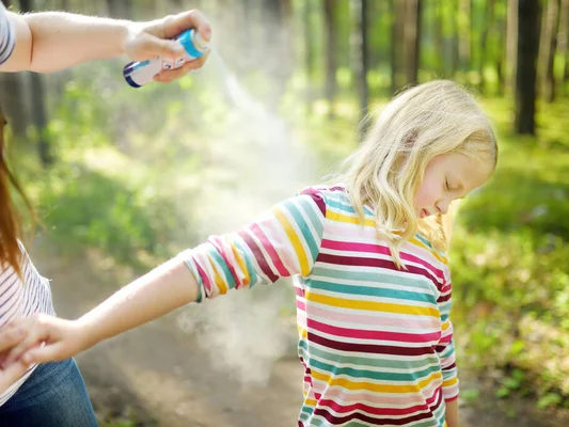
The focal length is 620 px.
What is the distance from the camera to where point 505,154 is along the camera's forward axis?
9.67 m

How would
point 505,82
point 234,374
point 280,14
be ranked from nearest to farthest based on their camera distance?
1. point 234,374
2. point 280,14
3. point 505,82

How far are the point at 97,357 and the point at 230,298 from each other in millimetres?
1199

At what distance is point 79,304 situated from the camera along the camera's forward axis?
4855mm

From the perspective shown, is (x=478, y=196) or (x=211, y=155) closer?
(x=478, y=196)

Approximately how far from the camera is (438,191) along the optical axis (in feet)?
5.53

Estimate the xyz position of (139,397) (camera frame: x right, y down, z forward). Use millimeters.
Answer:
(-823, 1045, 3526)

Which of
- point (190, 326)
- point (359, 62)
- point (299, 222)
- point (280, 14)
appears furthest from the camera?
point (280, 14)

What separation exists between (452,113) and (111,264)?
440cm

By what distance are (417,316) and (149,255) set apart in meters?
4.39

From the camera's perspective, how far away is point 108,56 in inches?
68.8

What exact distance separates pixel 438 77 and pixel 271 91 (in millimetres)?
9074

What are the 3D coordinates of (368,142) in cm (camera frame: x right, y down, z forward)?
(25, -21, 180)

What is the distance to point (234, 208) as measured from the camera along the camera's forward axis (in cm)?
685

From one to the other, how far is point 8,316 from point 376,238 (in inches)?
35.2

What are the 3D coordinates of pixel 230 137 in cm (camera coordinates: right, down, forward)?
(-83, -116, 942)

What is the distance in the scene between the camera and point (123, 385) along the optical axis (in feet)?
11.9

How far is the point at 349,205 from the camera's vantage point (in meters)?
1.62

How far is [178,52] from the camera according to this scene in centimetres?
161

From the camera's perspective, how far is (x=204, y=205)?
22.7 feet

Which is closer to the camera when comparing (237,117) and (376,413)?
(376,413)

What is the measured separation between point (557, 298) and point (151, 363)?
2.86 m

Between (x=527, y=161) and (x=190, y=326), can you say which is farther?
(x=527, y=161)
